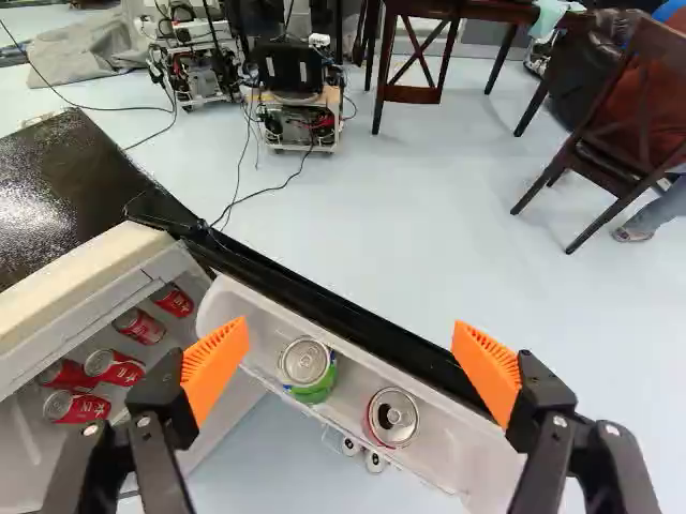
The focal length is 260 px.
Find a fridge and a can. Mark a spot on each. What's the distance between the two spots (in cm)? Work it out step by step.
Fridge: pixel (60, 311), depth ≈ 24.7 cm
Can: pixel (391, 420), depth ≈ 26.3 cm
Difference across the image ≈ 34.9 cm
Depth difference = 26.3 - 24.7 = 1.6 cm
Distance = √(difference across the image² + depth difference²) = √(34.9² + 1.6²) = 34.9 cm
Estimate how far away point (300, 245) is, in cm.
129.5
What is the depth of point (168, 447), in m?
0.092
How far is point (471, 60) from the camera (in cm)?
284.2
